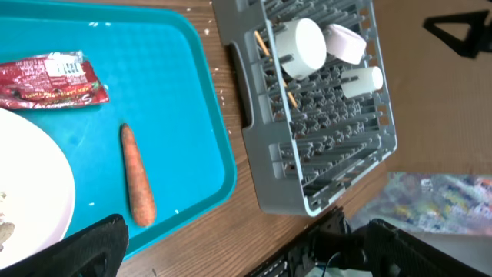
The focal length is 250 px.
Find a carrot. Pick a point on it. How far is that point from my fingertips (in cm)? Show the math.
Where the fingertips would meet: pixel (244, 227), depth ~ 9.5 cm
Carrot: pixel (142, 204), depth ~ 30.4 cm
Ahead = object depth - fingertip depth = 30.4 - 9.5 = 20.9 cm
Right of the fingertips ~ -12.6 cm
Down from the fingertips ~ 4.6 cm
Distance = sqrt(ahead**2 + right**2 + down**2) = sqrt(20.9**2 + (-12.6)**2 + 4.6**2) = 24.8 cm
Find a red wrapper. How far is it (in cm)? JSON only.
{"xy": [50, 81], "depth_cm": 26.6}
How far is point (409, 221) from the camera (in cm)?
88.4
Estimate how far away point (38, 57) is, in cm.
25.7
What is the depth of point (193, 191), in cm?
38.0
